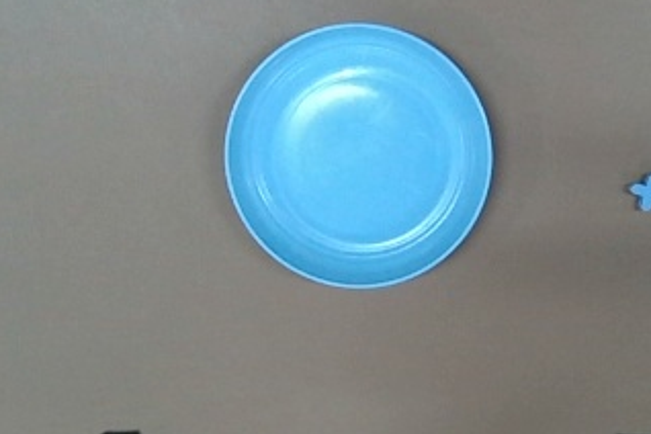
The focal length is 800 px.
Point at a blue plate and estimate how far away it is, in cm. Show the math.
Location: (361, 156)
Edges: (264, 61), (452, 249)
Span in pixels = sqrt((452 - 264)^2 + (249 - 61)^2) = 266 px
Physical span: about 19.9 cm
Depth = focal length * physical span / span in pixels = 800 * 19.9 / 266 = 59.8 cm
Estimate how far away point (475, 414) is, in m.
0.65
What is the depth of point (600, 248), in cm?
63.1
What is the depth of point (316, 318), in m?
0.64
